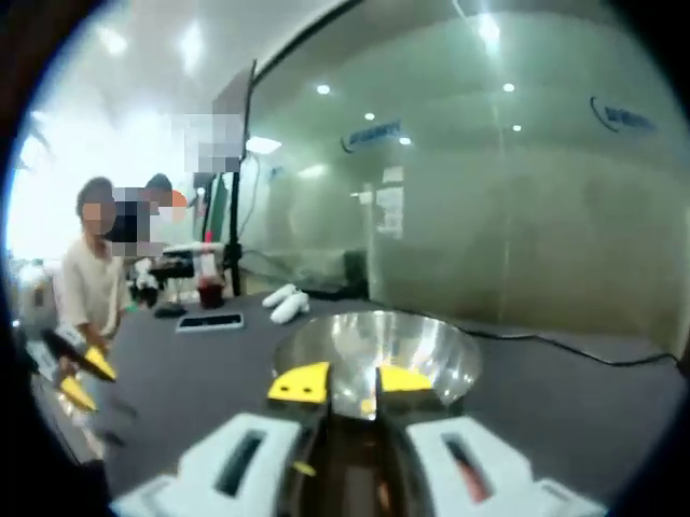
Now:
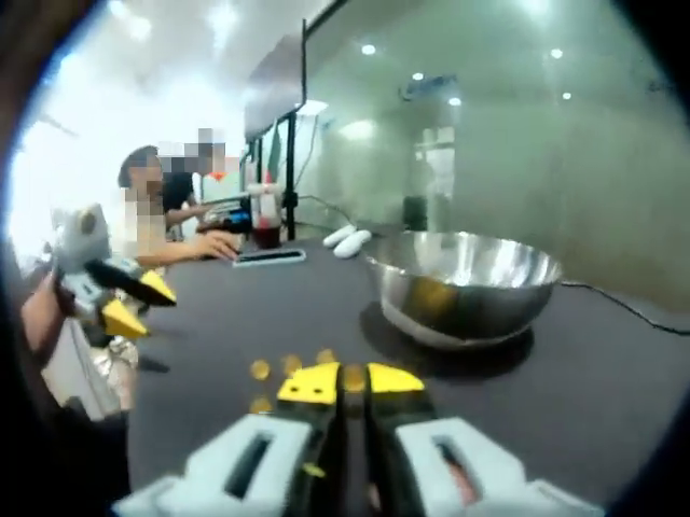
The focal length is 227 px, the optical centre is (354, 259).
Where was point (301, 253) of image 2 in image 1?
[240, 318]
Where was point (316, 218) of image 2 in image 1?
[261, 267]
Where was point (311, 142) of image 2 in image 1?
[255, 191]
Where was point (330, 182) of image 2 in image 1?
[276, 231]
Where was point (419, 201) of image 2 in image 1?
[360, 254]
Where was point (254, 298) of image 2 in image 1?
[193, 373]
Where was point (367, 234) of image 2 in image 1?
[304, 297]
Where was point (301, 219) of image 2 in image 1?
[247, 267]
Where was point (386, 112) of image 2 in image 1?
[330, 161]
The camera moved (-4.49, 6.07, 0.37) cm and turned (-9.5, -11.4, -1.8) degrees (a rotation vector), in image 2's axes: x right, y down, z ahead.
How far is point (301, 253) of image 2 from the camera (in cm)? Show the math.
In image 1: (240, 318)
Lens distortion: too large to triangulate
Depth ≈ 53.9 cm
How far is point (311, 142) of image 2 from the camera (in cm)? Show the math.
In image 1: (255, 191)
Lens distortion: too large to triangulate
Depth ≈ 120.6 cm
